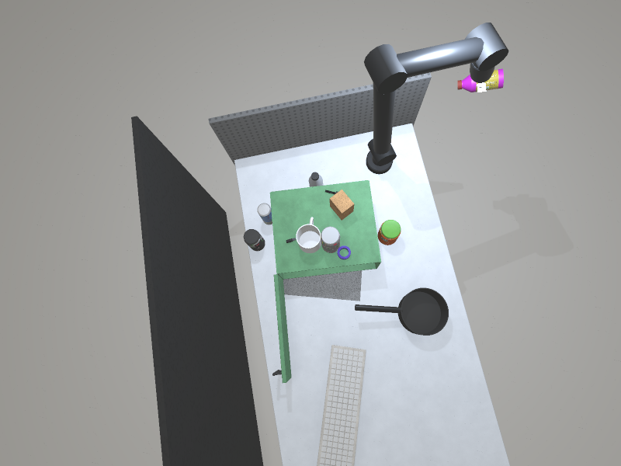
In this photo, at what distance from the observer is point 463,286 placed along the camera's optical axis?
2.23 m

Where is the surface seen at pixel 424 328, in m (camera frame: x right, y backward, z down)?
(0.434, -1.519, 0.360)

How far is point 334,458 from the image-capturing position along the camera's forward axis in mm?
1420

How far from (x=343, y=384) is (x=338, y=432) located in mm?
162

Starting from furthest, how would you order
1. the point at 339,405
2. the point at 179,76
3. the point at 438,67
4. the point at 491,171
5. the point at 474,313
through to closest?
the point at 179,76, the point at 491,171, the point at 474,313, the point at 339,405, the point at 438,67

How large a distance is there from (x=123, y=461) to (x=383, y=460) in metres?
1.49

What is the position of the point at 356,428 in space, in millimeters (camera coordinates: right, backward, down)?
(166, -1442, 702)

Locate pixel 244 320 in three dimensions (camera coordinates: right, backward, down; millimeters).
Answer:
(-370, -2259, 492)

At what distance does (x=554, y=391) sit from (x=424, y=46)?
216.3 cm

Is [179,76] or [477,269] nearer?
[477,269]

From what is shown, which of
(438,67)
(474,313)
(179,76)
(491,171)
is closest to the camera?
(438,67)

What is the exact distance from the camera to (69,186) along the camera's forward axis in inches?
99.55

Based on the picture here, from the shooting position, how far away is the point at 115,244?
241.6cm

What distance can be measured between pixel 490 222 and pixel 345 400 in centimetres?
140.7

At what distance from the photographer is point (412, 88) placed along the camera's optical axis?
1469mm

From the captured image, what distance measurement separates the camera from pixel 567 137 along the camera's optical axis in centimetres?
239.7

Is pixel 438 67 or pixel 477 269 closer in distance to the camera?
pixel 438 67

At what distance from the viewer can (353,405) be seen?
57.40 inches

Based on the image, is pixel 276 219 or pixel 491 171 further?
pixel 491 171

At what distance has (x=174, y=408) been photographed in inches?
46.10

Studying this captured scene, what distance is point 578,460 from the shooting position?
6.534ft

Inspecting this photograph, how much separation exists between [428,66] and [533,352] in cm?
174.3

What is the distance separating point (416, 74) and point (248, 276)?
1.55 meters
